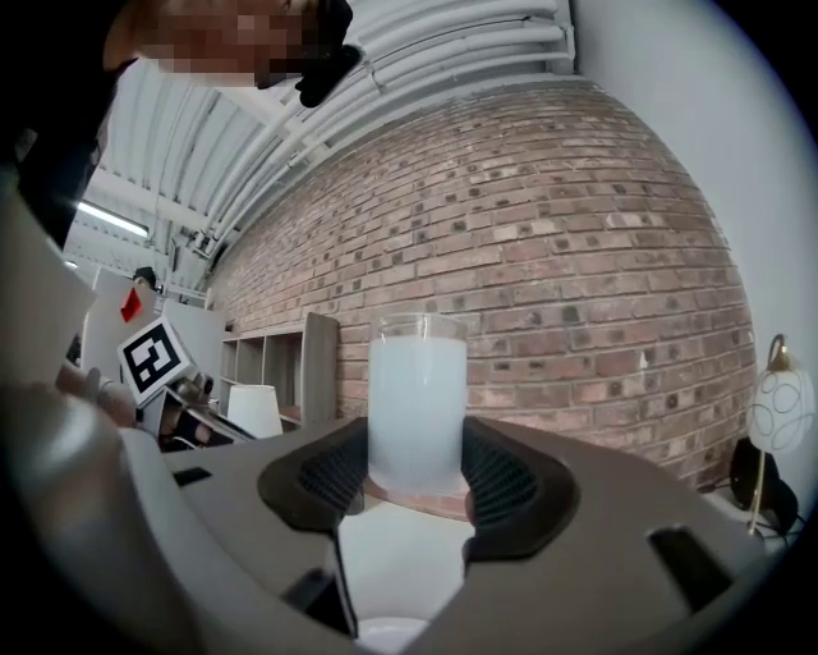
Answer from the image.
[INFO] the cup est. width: 4.9 cm
